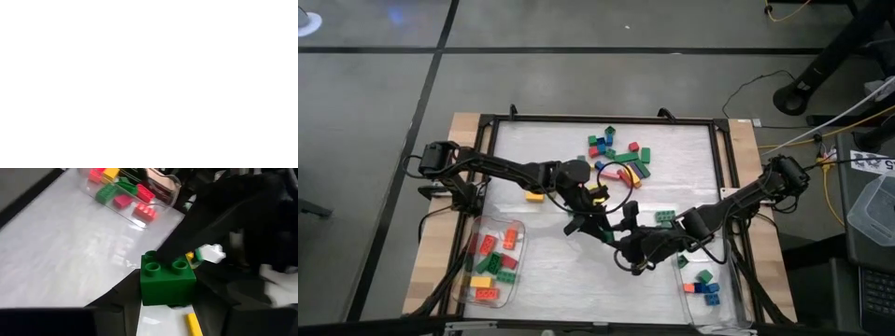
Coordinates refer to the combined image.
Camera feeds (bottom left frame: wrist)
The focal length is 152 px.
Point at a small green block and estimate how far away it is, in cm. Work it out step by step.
Pixel: (167, 280)
Endpoints: (140, 278), (196, 280)
Size in pixels = sqrt((196 - 140)^2 + (280 - 278)^2) = 56 px
Real size ≈ 3.3 cm
Distance from the camera = focal length * real size / size in pixels = 152 * 3.3 / 56 = 9.0 cm
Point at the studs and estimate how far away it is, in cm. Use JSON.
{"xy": [179, 263], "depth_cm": 9.5}
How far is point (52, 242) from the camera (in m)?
0.295
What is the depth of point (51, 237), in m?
0.300
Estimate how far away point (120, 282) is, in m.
0.084
